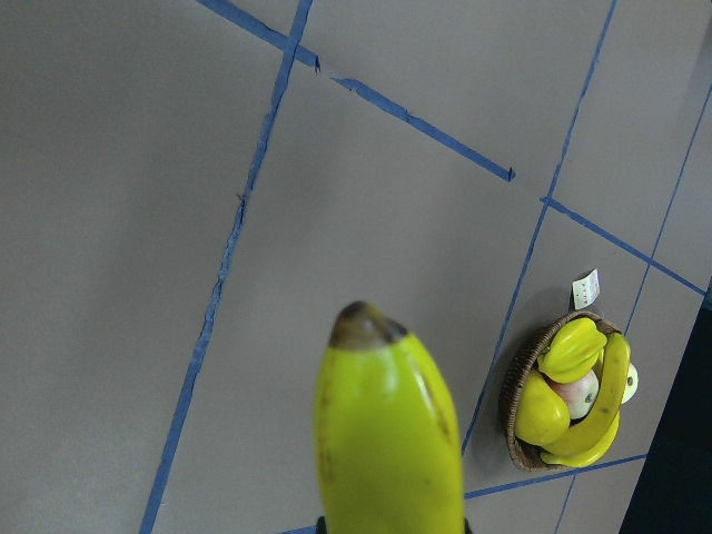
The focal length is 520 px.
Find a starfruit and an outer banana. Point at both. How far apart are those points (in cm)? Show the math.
Starfruit: at (576, 344), depth: about 63.2 cm
Outer banana: at (389, 464), depth: about 12.2 cm
Offset in the image plane: about 26.5 cm
Depth offset = 63.2 - 12.2 = 51.0 cm
Distance = sqrt(offset in the image plane^2 + depth offset^2) = sqrt(26.5^2 + 51.0^2) = 57.5 cm
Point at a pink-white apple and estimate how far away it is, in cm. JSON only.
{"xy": [580, 394], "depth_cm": 65.8}
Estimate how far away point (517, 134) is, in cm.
55.8
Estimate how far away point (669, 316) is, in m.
1.05
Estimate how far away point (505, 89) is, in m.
0.53
